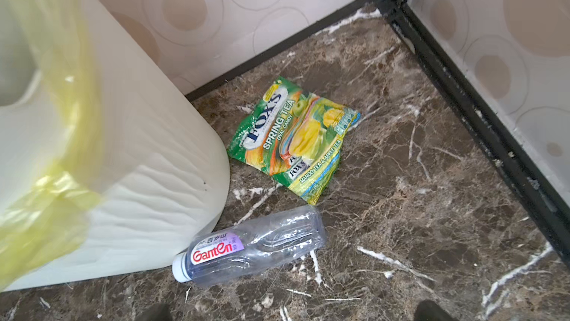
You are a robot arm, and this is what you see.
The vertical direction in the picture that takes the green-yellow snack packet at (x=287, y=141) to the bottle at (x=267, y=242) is down.
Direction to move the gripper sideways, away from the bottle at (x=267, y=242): right.
